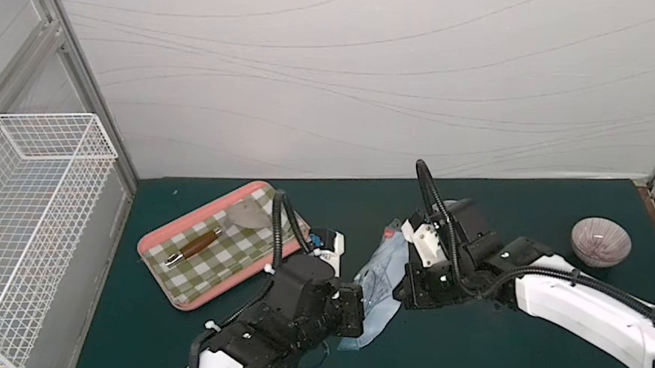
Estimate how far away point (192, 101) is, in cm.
104.9
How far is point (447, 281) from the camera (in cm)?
75.4
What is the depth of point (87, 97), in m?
1.048
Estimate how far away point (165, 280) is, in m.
1.057
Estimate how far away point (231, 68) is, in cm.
104.4
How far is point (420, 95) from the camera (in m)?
1.098
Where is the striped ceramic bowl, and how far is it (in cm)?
(599, 242), 111.6 cm
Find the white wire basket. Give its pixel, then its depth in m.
(9, 200), 0.770 m
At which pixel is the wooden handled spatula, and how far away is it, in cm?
(246, 212), 115.7 cm
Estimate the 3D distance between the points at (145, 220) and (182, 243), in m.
0.119
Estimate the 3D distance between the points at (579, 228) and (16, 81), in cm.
100.8
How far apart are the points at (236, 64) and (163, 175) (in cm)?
36.4
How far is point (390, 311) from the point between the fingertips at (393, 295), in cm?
2.7
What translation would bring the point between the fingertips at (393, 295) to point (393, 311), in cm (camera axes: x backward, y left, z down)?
2.4, 0.1, 2.2
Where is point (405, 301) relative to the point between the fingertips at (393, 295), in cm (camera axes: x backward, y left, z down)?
9.5, -1.4, -0.2
